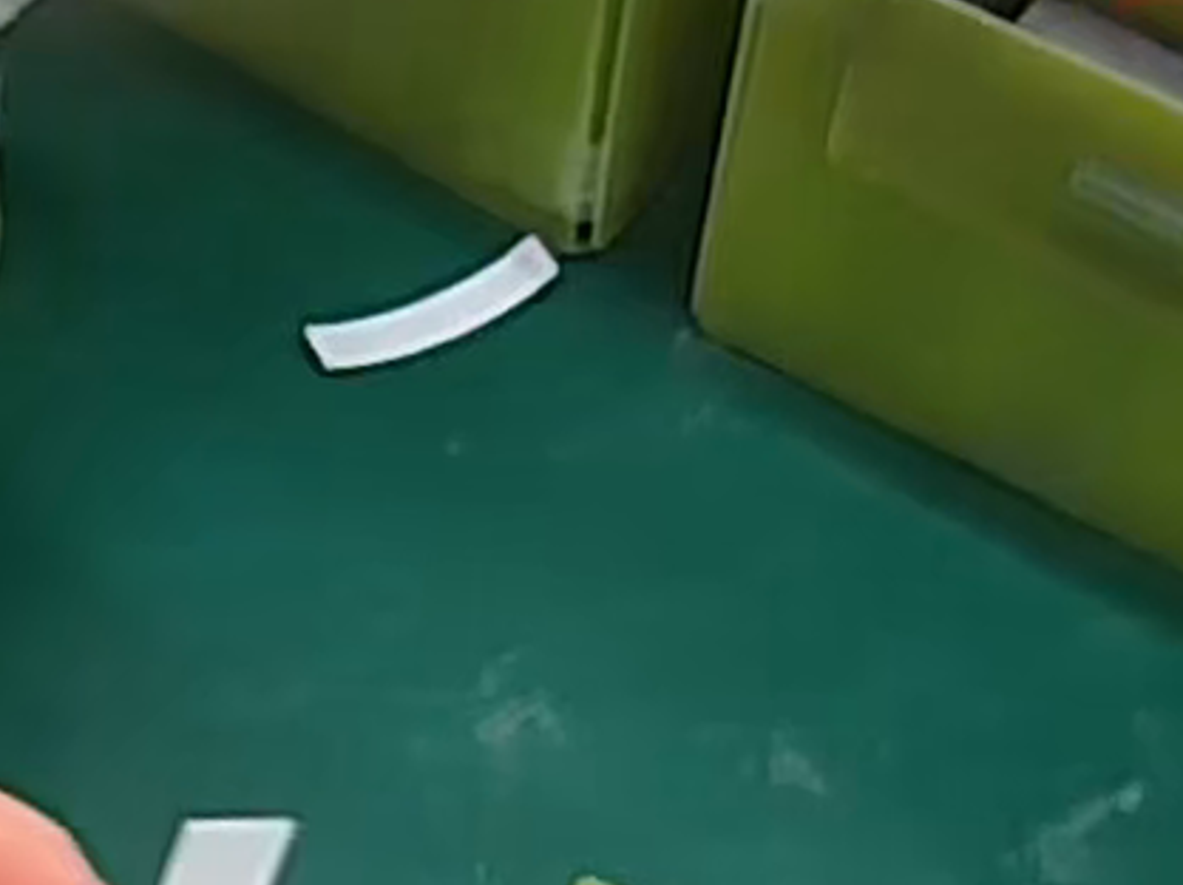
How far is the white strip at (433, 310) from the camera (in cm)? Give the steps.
Edge pixels: (313, 361), (558, 262)
Physical span ≈ 4.9 cm
Span in the image = sqrt((558 - 313)^2 + (361 - 262)^2) = 264 px
Focal length ≈ 2180 px
Depth = focal length * physical span / span in the image = 2180 * 4.9 / 264 = 40.5 cm
